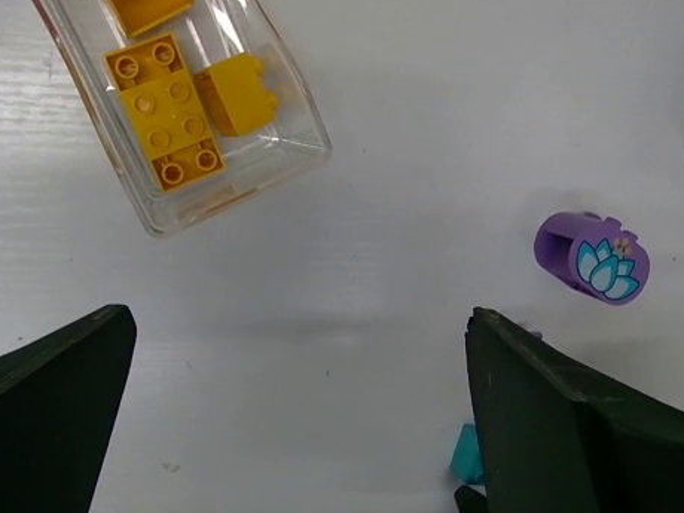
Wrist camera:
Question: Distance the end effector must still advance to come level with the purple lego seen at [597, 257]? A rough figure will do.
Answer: Approx. 13 cm

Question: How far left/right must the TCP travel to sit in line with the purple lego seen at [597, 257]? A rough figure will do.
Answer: 17 cm right

